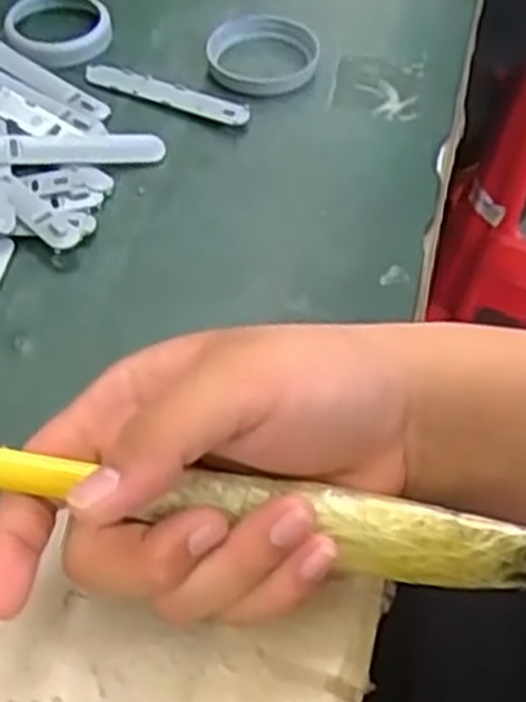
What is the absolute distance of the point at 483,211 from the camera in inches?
48.04

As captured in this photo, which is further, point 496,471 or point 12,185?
point 12,185

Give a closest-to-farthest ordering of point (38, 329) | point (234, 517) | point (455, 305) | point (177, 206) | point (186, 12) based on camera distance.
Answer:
point (234, 517) → point (38, 329) → point (177, 206) → point (186, 12) → point (455, 305)

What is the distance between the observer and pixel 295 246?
17.17 inches

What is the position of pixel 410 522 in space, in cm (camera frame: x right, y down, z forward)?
(4.6, 5.4, 30.0)

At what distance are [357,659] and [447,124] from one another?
288 mm

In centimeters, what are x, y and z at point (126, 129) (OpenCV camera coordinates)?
(-7.0, -11.1, 49.4)

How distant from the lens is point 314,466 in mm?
302

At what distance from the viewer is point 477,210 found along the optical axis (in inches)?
48.25

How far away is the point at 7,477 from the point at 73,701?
7.6 centimetres

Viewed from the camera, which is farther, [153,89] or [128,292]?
[153,89]

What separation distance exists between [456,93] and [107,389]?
29.1 centimetres

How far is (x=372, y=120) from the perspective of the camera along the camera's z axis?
50.2cm

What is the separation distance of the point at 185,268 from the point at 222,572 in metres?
0.179

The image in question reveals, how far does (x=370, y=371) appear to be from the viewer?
300 millimetres

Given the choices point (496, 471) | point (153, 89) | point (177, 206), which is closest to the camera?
point (496, 471)

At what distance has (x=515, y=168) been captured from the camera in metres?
1.158

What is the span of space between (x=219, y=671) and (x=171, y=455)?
0.292 ft

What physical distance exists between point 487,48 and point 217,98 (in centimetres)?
51.5

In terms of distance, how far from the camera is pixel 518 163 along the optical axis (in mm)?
1151

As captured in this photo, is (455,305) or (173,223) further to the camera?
(455,305)

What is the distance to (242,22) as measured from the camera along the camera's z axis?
0.534 metres

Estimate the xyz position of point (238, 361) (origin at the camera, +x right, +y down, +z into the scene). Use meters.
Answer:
(-0.007, 0.003, 0.279)
